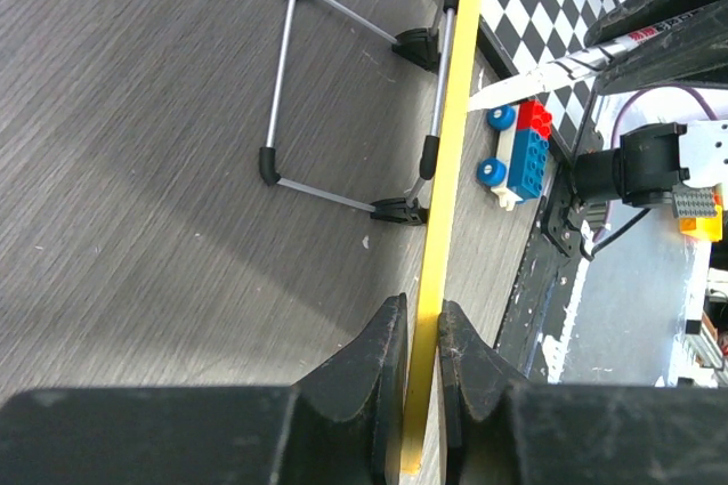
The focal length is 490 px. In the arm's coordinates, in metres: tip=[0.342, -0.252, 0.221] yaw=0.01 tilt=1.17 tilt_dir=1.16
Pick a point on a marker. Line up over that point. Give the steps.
Marker: pixel (579, 65)
Where the gripper would land: (186, 310)
Offset right in the image ≈ 0.047 m
Offset up in the image ≈ 0.083 m
Image right, in the arm's axes = (cos(yaw), sin(yaw)) = (cos(0.01), sin(0.01)) = (1.000, 0.010)
Image up, in the arm's axes = (-sin(yaw), cos(yaw)) = (-0.010, 1.000)
Move = offset right × image right + offset up × image up = 0.047 × (1.000, 0.010) + 0.083 × (-0.010, 1.000) = (0.046, 0.083) m
New position = tip + move = (0.342, -0.252) + (0.046, 0.083) = (0.388, -0.169) m
Length of the move = √(0.046² + 0.083²) = 0.095 m
Lined up already (within 0.02 m)? 0.095 ≥ 0.02, so no
